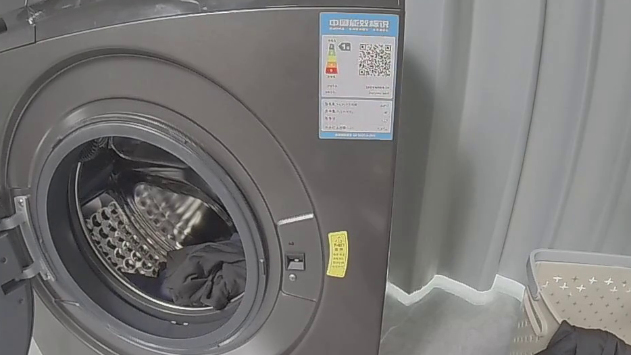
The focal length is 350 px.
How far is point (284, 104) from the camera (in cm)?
30.5
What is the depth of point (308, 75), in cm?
29.3
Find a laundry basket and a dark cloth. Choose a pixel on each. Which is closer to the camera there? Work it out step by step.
Laundry basket: at (591, 290), depth: about 62.1 cm
Dark cloth: at (204, 275), depth: about 50.6 cm
Compare the depths: 50.6 < 62.1
Answer: dark cloth
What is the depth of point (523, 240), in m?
1.010
